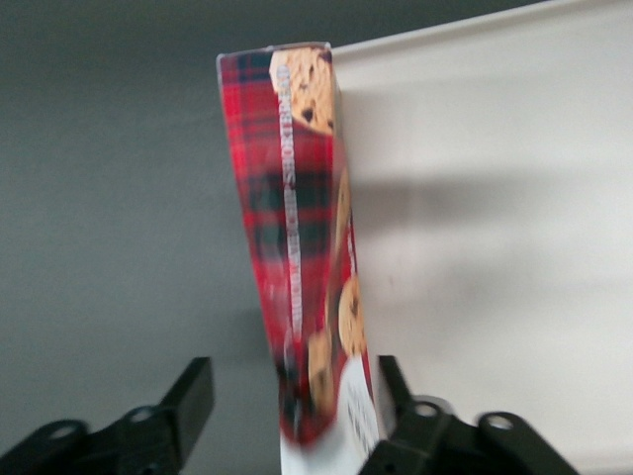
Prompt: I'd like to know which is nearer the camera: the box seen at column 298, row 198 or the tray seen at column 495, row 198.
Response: the box

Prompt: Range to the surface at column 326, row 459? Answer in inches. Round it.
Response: 6 in

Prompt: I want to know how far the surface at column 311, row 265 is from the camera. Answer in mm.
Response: 130 mm

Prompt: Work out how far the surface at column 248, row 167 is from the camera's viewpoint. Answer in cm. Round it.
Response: 12 cm

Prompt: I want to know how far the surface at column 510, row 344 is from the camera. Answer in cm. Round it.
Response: 21 cm

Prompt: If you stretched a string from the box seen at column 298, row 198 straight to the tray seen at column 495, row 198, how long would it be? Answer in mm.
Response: 126 mm

